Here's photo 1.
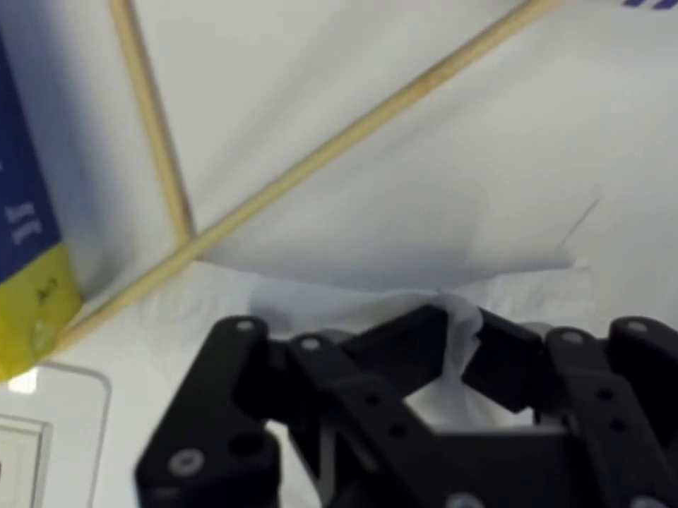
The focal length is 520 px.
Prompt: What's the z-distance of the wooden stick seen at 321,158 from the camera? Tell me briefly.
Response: About 16.3cm from the camera.

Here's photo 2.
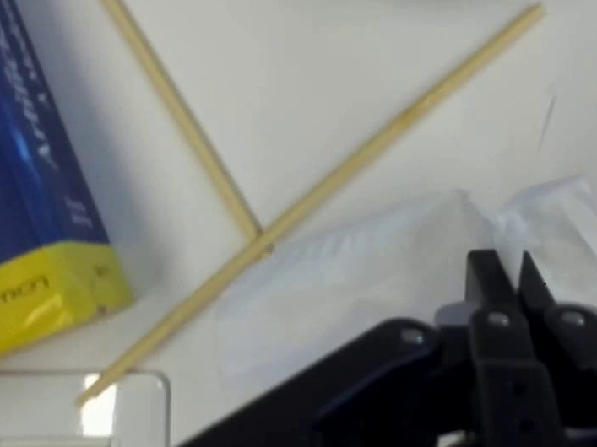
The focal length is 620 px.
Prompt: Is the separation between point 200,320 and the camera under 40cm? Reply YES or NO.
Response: YES.

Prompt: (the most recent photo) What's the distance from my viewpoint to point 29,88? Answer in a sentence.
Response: The depth is 22.4cm.

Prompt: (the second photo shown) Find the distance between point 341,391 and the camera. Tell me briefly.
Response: 10.3cm.

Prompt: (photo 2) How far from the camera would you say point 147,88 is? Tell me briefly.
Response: Depth: 24.2cm.

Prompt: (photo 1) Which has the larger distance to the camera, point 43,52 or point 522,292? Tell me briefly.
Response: Point 522,292, I'd say.

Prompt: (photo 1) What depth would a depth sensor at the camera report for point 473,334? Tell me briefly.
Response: 12.9cm.

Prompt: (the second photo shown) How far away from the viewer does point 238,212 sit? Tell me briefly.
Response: Maybe 23.4cm.

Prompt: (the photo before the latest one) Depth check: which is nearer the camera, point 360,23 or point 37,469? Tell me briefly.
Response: Point 360,23, I think.

